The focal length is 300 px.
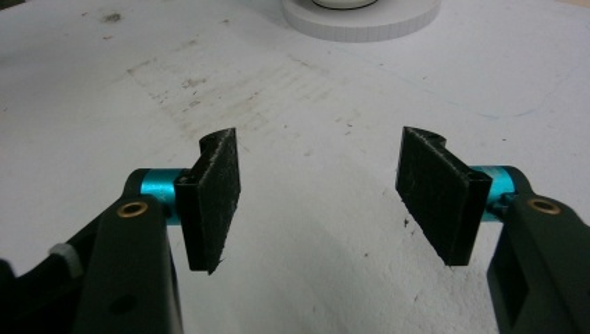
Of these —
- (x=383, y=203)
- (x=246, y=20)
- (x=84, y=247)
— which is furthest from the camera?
(x=246, y=20)

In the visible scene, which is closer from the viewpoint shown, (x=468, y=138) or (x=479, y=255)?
(x=479, y=255)

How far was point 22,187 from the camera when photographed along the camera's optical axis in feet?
0.676

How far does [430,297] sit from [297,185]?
9.0 cm

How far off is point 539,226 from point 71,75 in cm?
37.2

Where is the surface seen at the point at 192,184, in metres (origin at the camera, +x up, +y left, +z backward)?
(-0.004, 0.025, -0.074)

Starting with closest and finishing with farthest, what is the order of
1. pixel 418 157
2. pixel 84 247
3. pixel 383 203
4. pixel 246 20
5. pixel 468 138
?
pixel 84 247 → pixel 418 157 → pixel 383 203 → pixel 468 138 → pixel 246 20

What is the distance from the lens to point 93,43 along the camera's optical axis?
33.5cm

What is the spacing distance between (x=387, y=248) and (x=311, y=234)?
4.0cm

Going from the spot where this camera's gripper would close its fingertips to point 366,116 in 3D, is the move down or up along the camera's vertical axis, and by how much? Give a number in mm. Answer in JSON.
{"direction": "up", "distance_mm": 42}

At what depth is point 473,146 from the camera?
18.8 centimetres

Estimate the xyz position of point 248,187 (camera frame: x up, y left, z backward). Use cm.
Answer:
(-1.3, 2.8, -18.6)

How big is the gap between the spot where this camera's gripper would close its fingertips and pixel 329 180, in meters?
0.072

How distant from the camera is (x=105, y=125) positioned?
0.786ft

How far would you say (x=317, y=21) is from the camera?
11.40 inches

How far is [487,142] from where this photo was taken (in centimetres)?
18.9

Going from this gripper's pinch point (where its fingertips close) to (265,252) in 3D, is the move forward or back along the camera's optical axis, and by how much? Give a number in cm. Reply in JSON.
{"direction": "forward", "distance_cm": 4.5}

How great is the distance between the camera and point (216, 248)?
0.085m

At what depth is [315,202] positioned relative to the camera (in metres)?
0.174

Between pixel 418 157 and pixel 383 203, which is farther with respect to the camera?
pixel 383 203

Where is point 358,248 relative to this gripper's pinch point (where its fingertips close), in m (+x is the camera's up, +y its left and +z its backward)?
(-0.035, -0.024, -0.042)

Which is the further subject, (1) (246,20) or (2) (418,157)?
(1) (246,20)

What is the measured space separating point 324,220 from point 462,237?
0.091m

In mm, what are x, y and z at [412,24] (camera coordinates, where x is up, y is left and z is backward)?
(132, -109, -279)

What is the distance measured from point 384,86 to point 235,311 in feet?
0.617

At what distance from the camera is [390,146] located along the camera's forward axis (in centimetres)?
19.5

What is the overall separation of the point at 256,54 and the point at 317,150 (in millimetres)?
138
